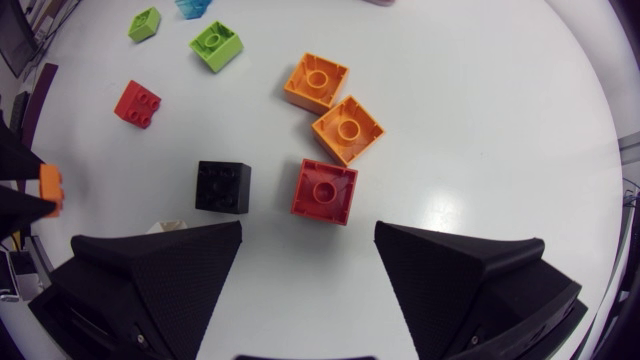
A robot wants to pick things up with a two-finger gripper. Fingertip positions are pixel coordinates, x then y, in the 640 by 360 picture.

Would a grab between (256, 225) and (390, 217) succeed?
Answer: No

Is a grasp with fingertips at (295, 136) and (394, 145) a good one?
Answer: Yes

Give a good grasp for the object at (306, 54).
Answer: [[296, 139], [393, 131]]

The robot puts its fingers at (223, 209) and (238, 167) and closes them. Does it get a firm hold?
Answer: No

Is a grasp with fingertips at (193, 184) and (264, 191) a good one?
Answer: Yes

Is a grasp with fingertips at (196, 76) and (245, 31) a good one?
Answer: Yes

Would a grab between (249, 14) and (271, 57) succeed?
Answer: No

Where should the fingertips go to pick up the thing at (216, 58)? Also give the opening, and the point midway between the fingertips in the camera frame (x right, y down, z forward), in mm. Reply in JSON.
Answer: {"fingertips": [[195, 73], [244, 31]], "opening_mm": 54, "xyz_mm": [-76, -98, 160]}

